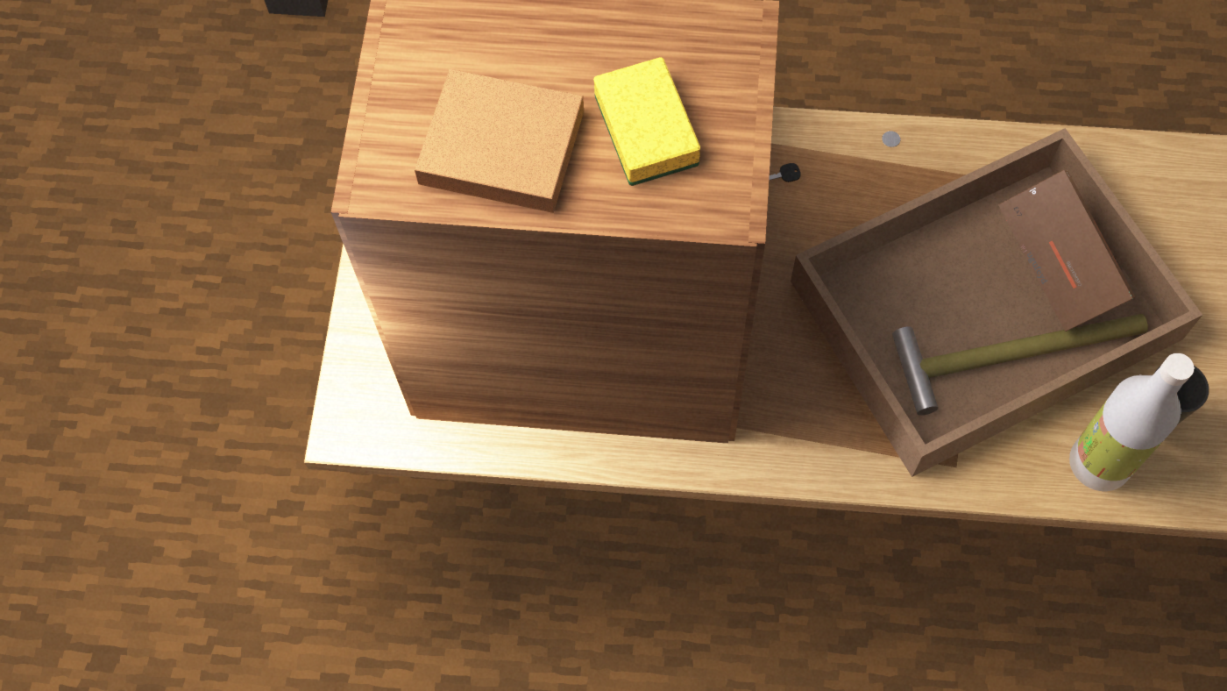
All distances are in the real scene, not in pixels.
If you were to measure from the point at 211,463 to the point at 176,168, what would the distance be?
580mm

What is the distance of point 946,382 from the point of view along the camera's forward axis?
1912 millimetres

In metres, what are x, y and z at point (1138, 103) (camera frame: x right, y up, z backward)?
(0.962, 0.444, -2.790)

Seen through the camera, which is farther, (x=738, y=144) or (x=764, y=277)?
(x=764, y=277)

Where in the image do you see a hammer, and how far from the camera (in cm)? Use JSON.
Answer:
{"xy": [999, 353], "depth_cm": 190.0}

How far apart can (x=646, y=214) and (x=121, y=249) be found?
157.6 cm

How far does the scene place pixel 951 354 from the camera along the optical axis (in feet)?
6.24

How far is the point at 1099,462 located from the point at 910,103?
1165 mm

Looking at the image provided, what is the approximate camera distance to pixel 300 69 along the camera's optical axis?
2854 millimetres

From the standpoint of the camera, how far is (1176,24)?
112.46 inches

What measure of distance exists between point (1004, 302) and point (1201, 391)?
270 mm

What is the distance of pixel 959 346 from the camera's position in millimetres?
1931

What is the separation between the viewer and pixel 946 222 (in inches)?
78.85

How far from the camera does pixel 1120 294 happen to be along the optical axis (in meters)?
1.85

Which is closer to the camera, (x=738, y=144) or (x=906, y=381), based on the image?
(x=738, y=144)

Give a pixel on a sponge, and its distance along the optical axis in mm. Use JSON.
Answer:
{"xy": [647, 121], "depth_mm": 1422}

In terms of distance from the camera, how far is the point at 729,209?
142.0 centimetres

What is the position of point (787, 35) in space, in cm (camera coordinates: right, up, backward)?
(32.7, 58.2, -286.4)

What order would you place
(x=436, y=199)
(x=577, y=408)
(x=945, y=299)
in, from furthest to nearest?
(x=945, y=299)
(x=577, y=408)
(x=436, y=199)
